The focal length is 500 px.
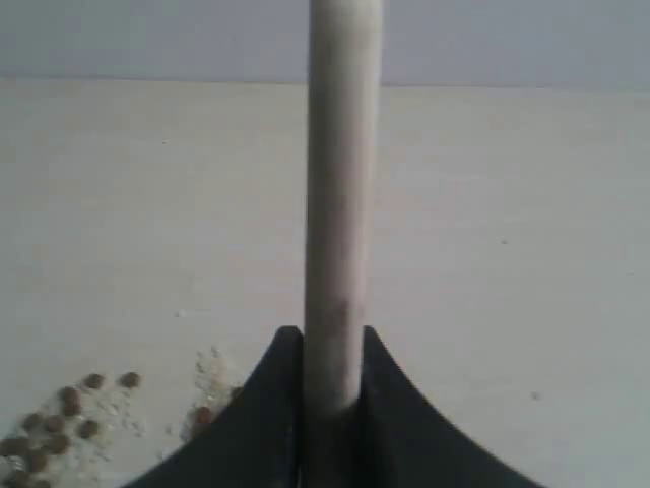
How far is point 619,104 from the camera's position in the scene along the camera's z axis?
1.626 ft

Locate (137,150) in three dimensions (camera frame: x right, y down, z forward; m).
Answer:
(-0.155, -0.062, 0.420)

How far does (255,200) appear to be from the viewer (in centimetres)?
37.2

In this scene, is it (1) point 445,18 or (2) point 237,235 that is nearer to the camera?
(2) point 237,235

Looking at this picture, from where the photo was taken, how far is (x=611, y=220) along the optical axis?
36.0cm

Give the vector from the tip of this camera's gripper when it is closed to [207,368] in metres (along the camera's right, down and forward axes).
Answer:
(-0.060, 0.043, 0.142)

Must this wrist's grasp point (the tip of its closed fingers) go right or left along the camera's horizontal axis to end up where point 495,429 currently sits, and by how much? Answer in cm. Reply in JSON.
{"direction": "right", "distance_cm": 8.2}

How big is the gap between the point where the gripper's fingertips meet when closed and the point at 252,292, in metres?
0.188

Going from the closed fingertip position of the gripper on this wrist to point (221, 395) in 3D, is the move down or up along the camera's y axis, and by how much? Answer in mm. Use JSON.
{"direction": "down", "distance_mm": 53}

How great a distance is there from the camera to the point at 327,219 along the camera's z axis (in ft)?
0.255

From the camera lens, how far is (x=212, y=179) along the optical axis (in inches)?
15.38

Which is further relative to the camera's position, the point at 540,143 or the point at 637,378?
the point at 540,143

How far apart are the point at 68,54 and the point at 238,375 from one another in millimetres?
410

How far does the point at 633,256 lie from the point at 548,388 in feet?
0.430

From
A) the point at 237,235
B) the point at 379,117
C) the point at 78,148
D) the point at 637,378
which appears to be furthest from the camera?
the point at 379,117

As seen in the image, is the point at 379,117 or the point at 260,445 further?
the point at 379,117

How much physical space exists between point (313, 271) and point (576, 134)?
0.442 m

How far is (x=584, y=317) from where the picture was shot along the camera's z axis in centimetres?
29.2

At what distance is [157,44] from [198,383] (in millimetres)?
369

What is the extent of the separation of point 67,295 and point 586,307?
1.007ft

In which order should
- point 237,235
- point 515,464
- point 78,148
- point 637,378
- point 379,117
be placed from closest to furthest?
1. point 515,464
2. point 637,378
3. point 237,235
4. point 78,148
5. point 379,117

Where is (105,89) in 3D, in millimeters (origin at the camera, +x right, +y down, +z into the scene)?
(-216, -134, 500)

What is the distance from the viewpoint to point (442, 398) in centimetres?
25.2

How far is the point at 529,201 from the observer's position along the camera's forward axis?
0.375 m

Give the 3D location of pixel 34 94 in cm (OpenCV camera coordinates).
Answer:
(-28.0, -12.7, 49.0)

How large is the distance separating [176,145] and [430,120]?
0.754ft

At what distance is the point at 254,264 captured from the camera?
0.321 metres
